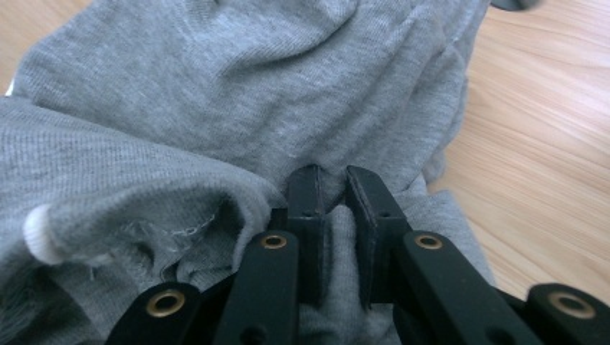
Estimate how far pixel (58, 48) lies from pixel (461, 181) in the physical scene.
I get 16.8 cm.
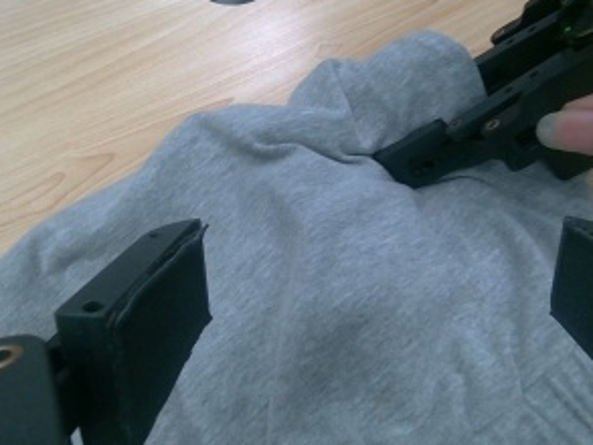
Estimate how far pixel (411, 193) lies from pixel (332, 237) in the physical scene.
I get 4.9 cm.
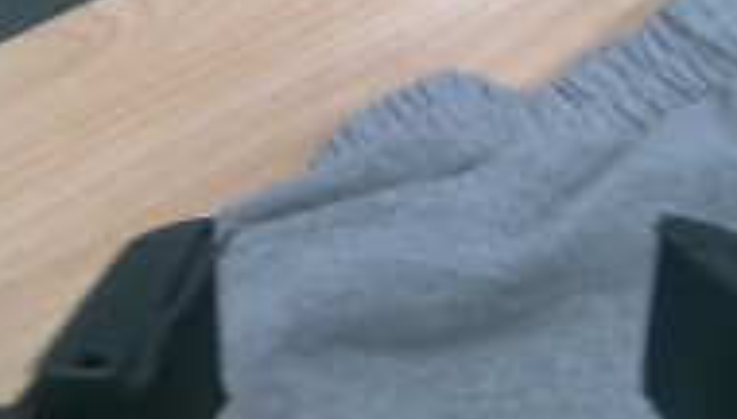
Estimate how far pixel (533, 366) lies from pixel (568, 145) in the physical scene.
I get 5.6 cm.
